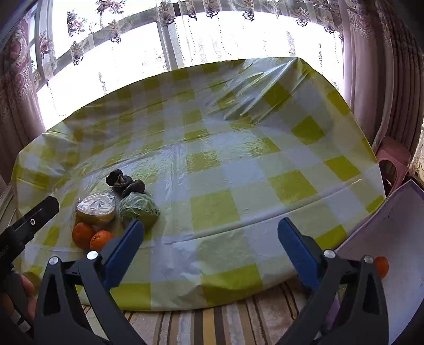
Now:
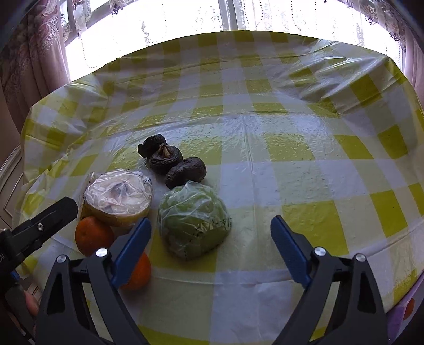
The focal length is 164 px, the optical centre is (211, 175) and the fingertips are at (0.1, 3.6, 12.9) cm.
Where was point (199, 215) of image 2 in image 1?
[136, 206]
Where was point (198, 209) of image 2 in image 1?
[136, 204]
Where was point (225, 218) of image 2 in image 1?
[153, 208]
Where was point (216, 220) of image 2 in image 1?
[146, 208]
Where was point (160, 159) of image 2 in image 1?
[119, 184]
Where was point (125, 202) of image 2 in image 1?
[100, 209]
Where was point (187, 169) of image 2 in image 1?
[131, 186]
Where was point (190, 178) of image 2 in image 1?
[134, 190]
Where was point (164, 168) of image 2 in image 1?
[122, 189]
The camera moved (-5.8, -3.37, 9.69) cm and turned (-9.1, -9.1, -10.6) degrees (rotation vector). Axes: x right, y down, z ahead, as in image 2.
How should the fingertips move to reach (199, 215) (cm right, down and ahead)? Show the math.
Match in image 1: (136, 206)
Lens distortion: small
With the camera's turn undone = (136, 206) rotated by (9.1, 9.1, 10.6) degrees = (164, 168)
Parallax in y = 168 - 215 = -47 px
Pixels from centre = 168 - 175 = -7 px
Depth = (focal length × move down - pixels from centre × move ahead) / parallax = (164 × (-3.37) - (-7) × 9.69) / (-47) = (-552.68 - (-67.83)) / (-47) = -484.85 / (-47) = 10.3 cm
Right of the camera = (x - centre x) × depth / focal length = (199 - 211) × 10.3 / 164 = -0.8 cm
Down from the camera = (y - centre y) × depth / focal length = (215 - 175) × 10.3 / 164 = 2.5 cm
From the fingertips = (right, down, depth) - fingertips = (-0.8, 2.5, 10.3) - (0.1, 3.6, 12.9) = (-0.9, -1.1, -2.6) cm
Would closing now pinch that exact spot? maybe
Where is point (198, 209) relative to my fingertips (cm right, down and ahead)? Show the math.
Match in image 1: (136, 204)
Lens distortion: small
With the camera's turn undone = (136, 204) rotated by (9.1, 9.1, 10.6) degrees = (165, 166)
Parallax in y = 166 - 209 = -43 px
Pixels from centre = 166 - 175 = -9 px
Depth = (focal length × move down - pixels from centre × move ahead) / parallax = (164 × (-3.37) - (-9) × 9.69) / (-43) = (-552.68 - (-87.21)) / (-43) = -465.47 / (-43) = 10.8 cm
Right of the camera = (x - centre x) × depth / focal length = (198 - 211) × 10.8 / 164 = -0.9 cm
Down from the camera = (y - centre y) × depth / focal length = (209 - 175) × 10.8 / 164 = 2.2 cm
From the fingertips = (right, down, depth) - fingertips = (-0.9, 2.2, 10.8) - (0.1, 3.6, 12.9) = (-1.0, -1.4, -2.1) cm
Would closing now pinch that exact spot? no
